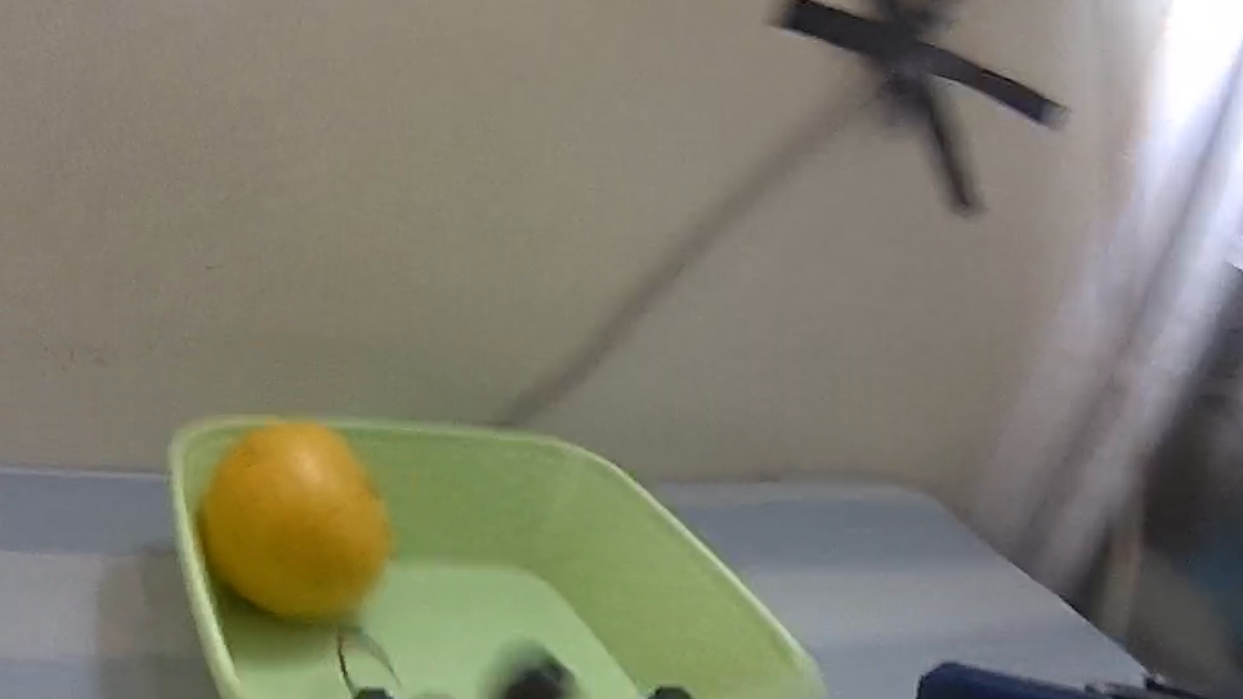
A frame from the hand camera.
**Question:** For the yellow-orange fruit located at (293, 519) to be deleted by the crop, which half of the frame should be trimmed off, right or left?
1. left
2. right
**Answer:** 1

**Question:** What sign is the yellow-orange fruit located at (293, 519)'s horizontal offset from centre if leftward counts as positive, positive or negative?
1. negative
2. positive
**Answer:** 2

